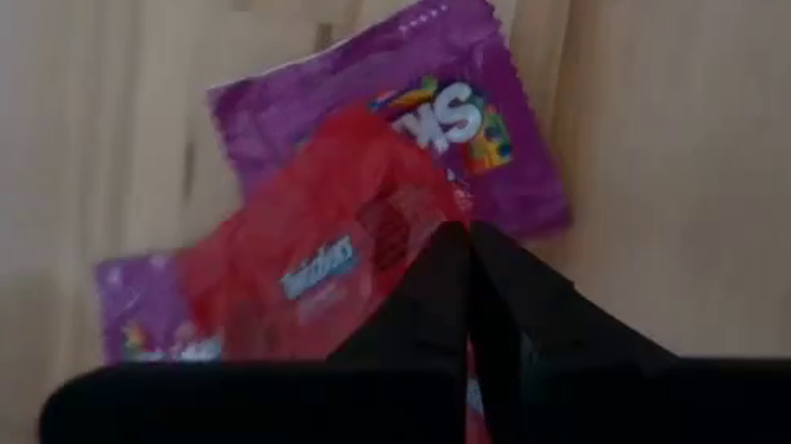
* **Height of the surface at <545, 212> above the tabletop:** 0mm
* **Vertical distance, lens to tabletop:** 144mm
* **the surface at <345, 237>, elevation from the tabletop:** 26mm
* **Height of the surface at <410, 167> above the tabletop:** 23mm
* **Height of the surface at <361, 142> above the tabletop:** 21mm
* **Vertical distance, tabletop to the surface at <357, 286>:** 29mm
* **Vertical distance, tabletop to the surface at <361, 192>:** 24mm
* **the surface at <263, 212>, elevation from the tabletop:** 18mm
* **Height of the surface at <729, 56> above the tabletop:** 0mm
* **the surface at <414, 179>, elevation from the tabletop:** 24mm
